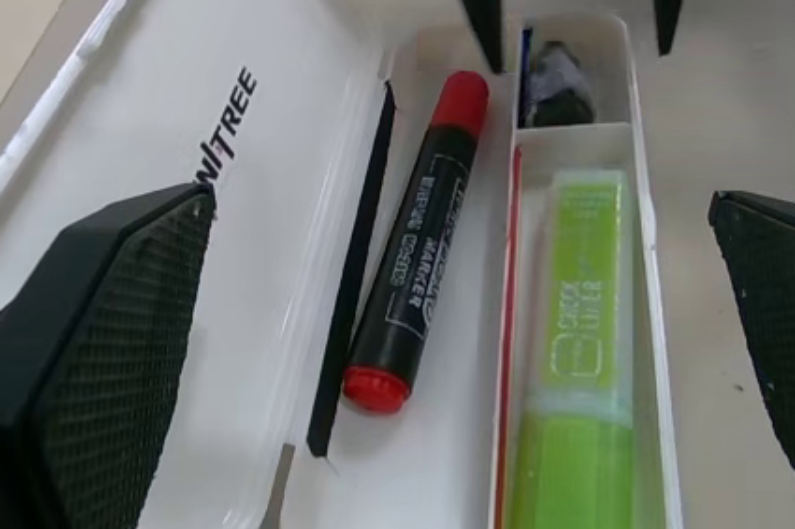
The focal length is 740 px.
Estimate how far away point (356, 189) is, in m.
0.232
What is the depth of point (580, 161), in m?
0.225
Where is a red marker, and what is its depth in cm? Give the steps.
Position in the image: (418, 245)
Edge pixels: (391, 233), (448, 250)
Span in the image = √((448 − 391)² + (250 − 233)²) = 59 px
Real span ≈ 1.8 cm
Depth = focal length × real span ÷ span in the image = 740 × 1.8 ÷ 59 = 22.6 cm
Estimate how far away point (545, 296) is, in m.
0.195
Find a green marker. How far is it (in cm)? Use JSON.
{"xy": [571, 408], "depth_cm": 17.3}
